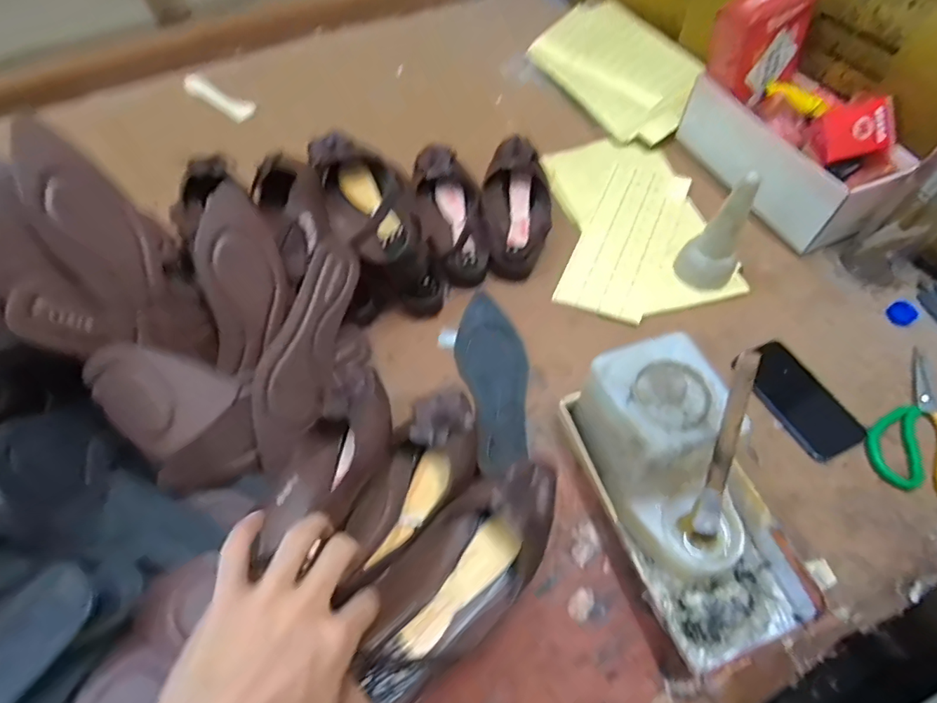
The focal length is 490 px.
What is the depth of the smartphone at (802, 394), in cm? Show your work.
Edge pixels: (752, 350), (849, 450)
True span across the view ~ 15.6 cm
Span in the image = sqrt((849 - 752)**2 + (450 - 350)**2) = 139 px
Distance = focal length * true span / span in the image = 490 * 15.6 / 139 = 55.0 cm
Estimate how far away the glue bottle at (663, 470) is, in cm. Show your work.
Edge pixels: (633, 342), (711, 577)
True span across the view ~ 22.9 cm
Span in the image = sqrt((711 - 633)**2 + (577 - 342)**2) = 248 px
Distance = focal length * true span / span in the image = 490 * 22.9 / 248 = 45.2 cm
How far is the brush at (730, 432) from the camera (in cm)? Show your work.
Edge pixels: (747, 350), (702, 538)
True span across the view ~ 15.4 cm
Span in the image = sqrt((747 - 702)**2 + (538 - 350)**2) = 193 px
Distance = focal length * true span / span in the image = 490 * 15.4 / 193 = 39.1 cm
